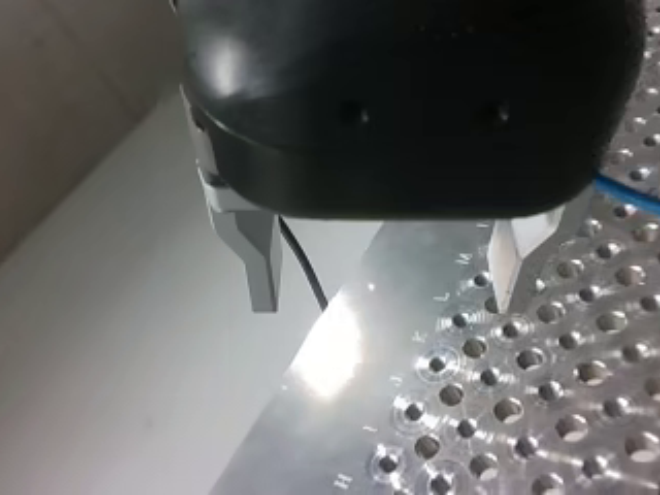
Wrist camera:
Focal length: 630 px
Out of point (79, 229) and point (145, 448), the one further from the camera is point (79, 229).
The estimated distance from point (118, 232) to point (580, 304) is 1.9 metres.
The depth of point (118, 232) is 2.0 metres.
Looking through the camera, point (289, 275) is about 1.4 metres away.
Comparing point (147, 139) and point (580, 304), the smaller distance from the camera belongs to point (580, 304).
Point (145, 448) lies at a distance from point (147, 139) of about 1.5 metres.
